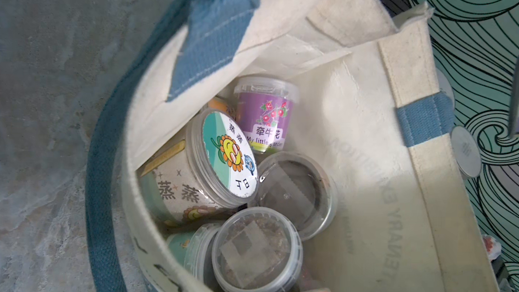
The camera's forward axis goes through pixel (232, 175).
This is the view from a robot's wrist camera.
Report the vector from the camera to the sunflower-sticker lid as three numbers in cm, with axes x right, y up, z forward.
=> (0.1, 2.4, 21.7)
